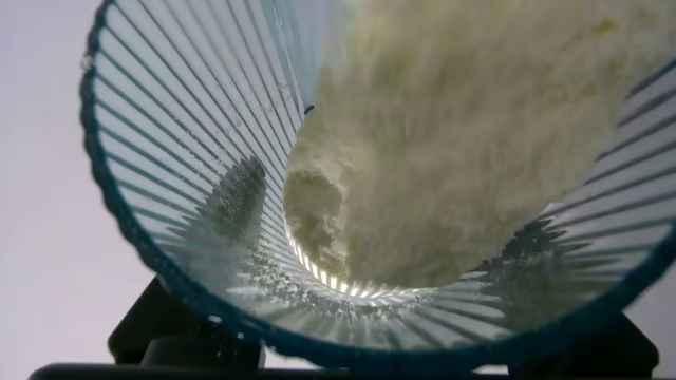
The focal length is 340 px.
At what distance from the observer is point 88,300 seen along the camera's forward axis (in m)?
0.305

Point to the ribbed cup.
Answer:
[211,190]

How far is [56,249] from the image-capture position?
0.306 metres

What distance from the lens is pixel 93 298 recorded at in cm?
30.4

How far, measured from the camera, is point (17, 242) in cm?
31.1

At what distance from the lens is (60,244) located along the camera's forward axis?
0.305 m

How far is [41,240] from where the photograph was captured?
30.7cm

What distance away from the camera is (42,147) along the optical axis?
0.993 feet

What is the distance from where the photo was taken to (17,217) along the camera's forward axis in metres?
0.310
